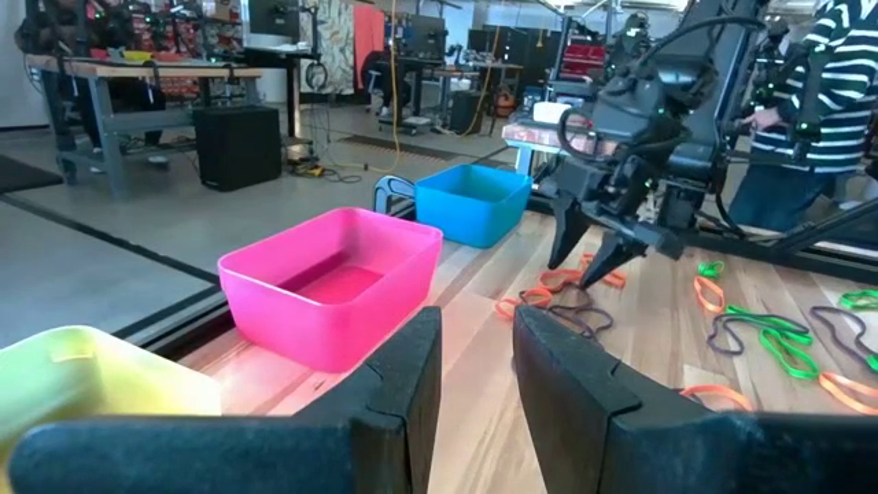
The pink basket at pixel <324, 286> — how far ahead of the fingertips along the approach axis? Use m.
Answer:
Approx. 0.319 m.
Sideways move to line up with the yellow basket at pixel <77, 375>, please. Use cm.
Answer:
Best guess: 21.9 cm left.
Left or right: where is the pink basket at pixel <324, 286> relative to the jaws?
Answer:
Left!
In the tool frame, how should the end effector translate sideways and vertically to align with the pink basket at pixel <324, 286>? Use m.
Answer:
It's 0.132 m left and 0.134 m down in the gripper's frame.
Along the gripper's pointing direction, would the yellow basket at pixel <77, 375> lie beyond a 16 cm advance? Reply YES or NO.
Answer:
NO
